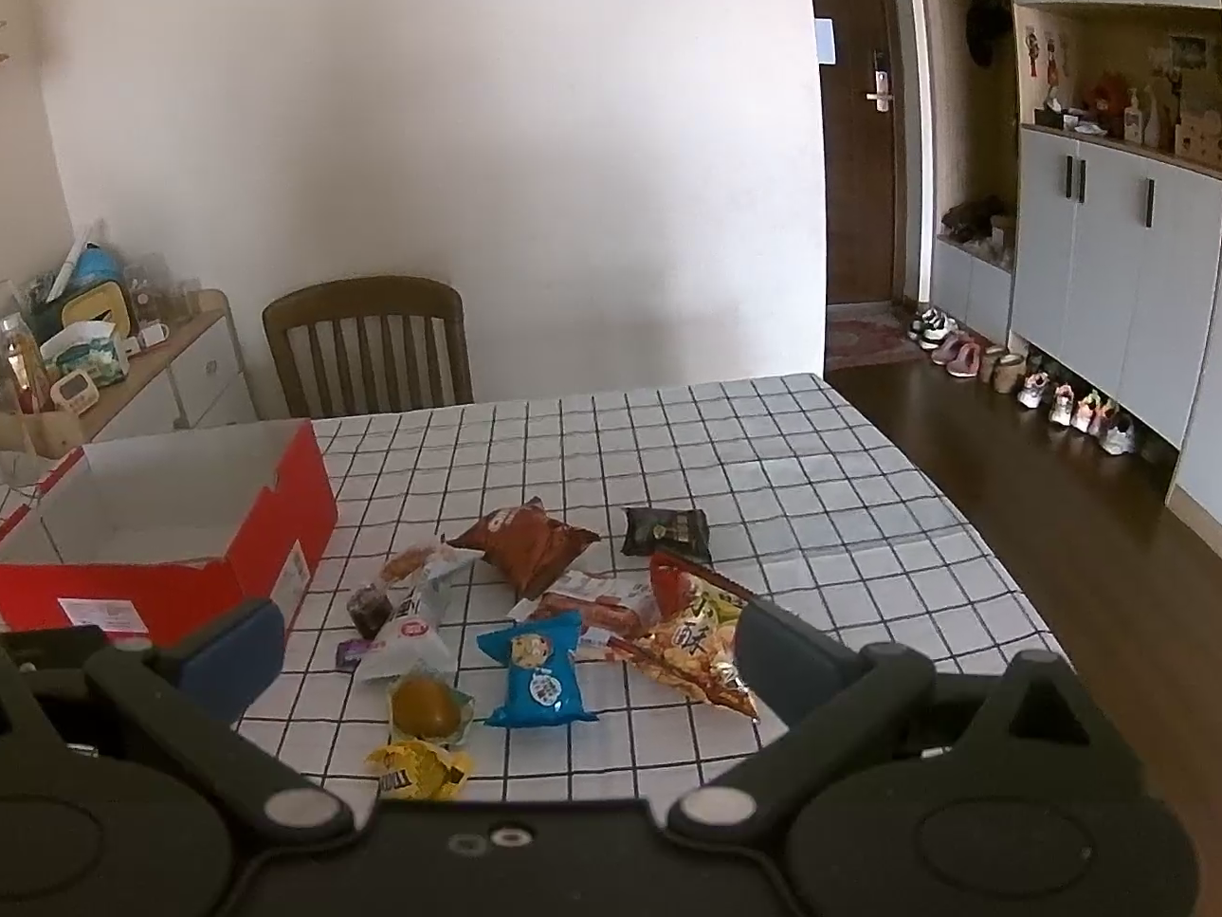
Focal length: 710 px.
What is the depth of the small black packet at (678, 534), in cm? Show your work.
Actual span: about 6.3 cm
Opposite edges: (628, 529), (708, 537)
Apparent span = sqrt((708 - 628)^2 + (537 - 529)^2) = 80 px
Distance from the camera = focal length * actual span / apparent span = 710 * 6.3 / 80 = 55.9 cm
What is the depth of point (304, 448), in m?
0.58
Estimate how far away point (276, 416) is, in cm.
149.5
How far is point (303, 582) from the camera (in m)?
0.55
